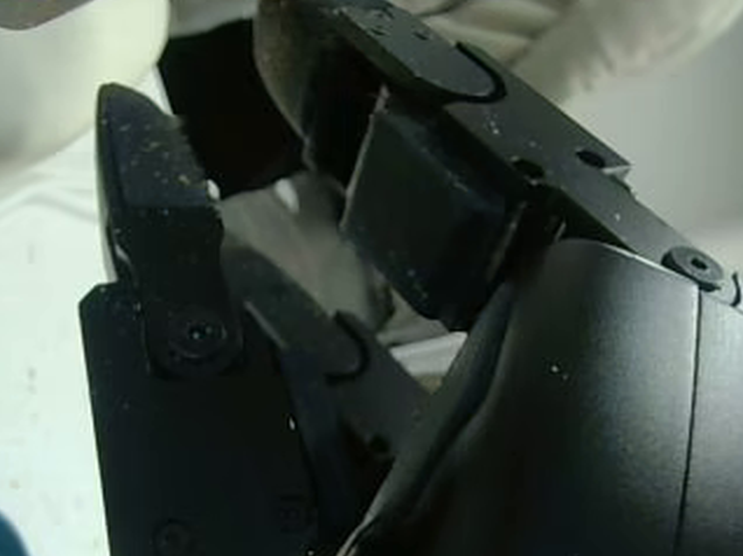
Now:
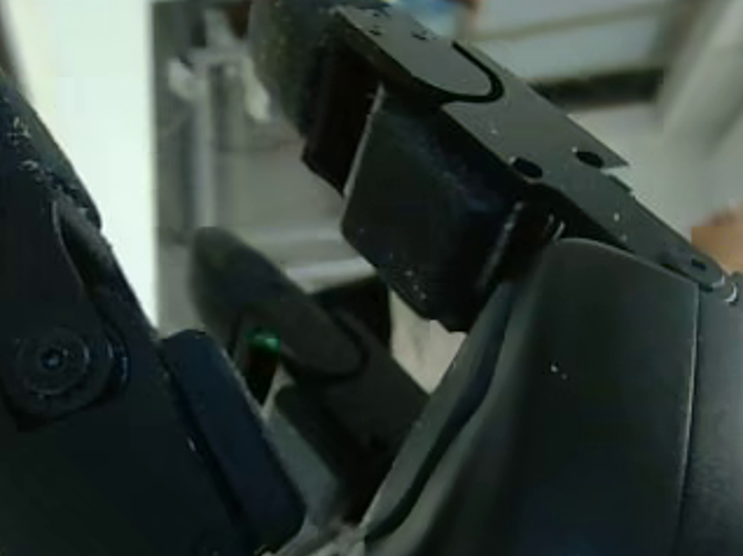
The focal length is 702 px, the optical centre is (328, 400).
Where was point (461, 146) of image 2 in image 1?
on the gripper
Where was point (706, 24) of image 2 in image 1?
out of view
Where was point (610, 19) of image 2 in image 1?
out of view
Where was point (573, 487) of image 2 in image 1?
on the gripper
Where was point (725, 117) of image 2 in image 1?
out of view
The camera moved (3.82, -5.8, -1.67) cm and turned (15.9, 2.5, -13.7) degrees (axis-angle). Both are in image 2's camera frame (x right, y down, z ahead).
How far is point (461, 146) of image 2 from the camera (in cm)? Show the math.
In image 1: it moves with the camera, so can't triangulate
Depth ≈ 9.4 cm
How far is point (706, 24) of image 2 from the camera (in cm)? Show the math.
In image 1: out of view, so can't triangulate
Depth ≈ 359.1 cm
